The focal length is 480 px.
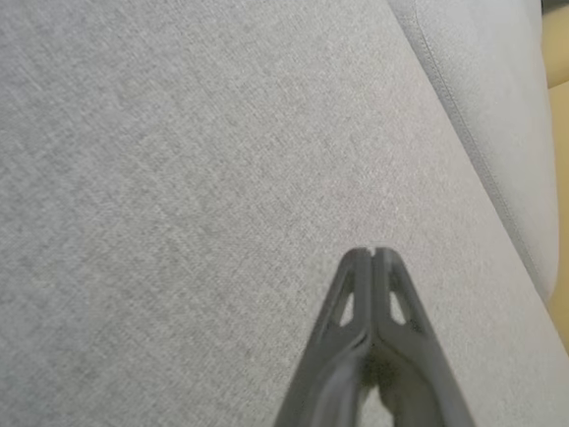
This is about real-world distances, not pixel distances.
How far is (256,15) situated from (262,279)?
12.2cm

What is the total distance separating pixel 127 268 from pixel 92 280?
0.01 m

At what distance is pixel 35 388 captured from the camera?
0.13m

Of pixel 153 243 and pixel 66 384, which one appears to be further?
pixel 153 243

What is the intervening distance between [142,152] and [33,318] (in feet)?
0.19

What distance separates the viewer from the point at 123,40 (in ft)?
0.55

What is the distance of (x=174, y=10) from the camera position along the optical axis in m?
0.19

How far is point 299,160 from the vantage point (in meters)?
0.21

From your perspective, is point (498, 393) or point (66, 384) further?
point (498, 393)

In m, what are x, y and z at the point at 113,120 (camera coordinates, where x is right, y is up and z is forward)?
(-0.051, 0.028, 0.157)

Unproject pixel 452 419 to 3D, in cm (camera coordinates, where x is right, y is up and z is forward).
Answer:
(2.2, -2.8, 6.1)

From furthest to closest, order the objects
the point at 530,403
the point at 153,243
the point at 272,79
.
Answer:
the point at 530,403
the point at 272,79
the point at 153,243

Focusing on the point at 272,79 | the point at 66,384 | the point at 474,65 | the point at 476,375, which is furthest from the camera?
the point at 474,65

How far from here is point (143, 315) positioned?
148mm

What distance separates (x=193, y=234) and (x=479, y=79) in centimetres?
57.5

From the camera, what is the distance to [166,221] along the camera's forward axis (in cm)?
16.0

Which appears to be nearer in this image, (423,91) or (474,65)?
(423,91)

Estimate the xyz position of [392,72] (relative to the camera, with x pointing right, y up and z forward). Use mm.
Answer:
(75, 98, 328)

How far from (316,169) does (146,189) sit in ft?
0.28

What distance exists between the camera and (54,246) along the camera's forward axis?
13.7 cm

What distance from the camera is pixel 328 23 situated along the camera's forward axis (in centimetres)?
27.4

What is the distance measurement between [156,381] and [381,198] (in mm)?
153

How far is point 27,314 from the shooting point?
5.06 inches
